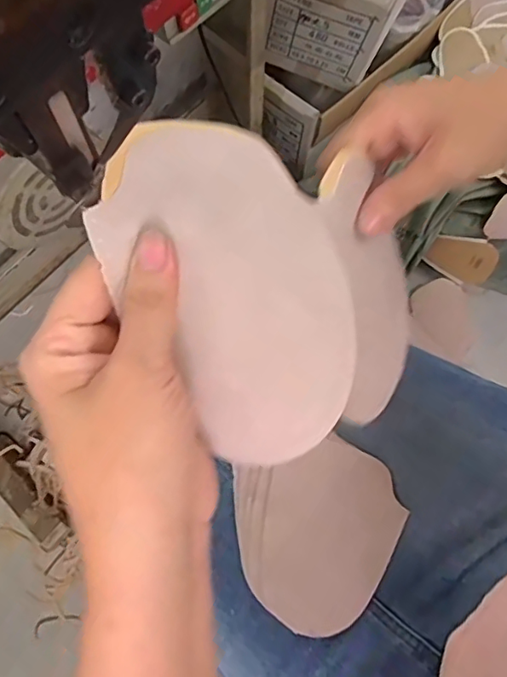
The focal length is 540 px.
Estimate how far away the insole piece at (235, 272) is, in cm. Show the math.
Opposite edges: (135, 128), (332, 429)
Physical size ~ 14.6 cm
Apparent size = sqrt((332 - 135)**2 + (429 - 128)**2) = 360 px
Depth = focal length * physical size / apparent size = 540 * 14.6 / 360 = 21.9 cm
